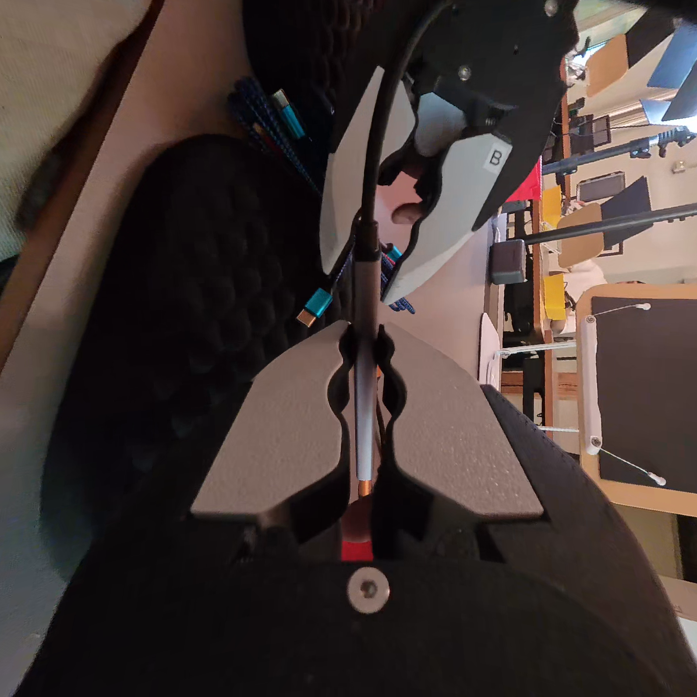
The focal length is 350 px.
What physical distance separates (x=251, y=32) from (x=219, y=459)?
0.20m

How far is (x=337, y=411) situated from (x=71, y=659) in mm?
68

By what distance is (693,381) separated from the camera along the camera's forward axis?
0.48 m

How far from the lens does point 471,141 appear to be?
0.514 ft

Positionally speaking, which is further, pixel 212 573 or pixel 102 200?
pixel 102 200

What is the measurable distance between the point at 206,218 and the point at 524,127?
143mm

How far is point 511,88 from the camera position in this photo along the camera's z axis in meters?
0.15

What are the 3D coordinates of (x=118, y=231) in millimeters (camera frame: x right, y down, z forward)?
(-77, -40, 124)

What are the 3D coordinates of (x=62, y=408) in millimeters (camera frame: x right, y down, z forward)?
(-83, 18, 108)

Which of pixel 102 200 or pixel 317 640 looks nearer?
pixel 317 640

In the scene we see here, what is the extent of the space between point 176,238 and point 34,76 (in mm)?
56

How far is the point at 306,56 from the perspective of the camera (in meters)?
0.18

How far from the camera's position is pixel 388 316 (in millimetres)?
301

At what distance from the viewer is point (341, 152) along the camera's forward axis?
0.16 metres

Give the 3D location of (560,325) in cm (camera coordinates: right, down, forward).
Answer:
(154.9, -16.4, 246.6)

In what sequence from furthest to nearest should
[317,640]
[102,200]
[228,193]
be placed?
1. [228,193]
2. [102,200]
3. [317,640]

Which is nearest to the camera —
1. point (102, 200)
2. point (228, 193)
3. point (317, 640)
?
point (317, 640)

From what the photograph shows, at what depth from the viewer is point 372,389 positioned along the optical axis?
133 millimetres

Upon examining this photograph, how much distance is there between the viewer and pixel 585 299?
0.56 metres

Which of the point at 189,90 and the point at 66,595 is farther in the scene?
the point at 189,90

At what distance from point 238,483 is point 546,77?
19.4 centimetres

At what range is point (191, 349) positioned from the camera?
129 mm

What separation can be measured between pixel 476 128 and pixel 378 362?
4.80 inches
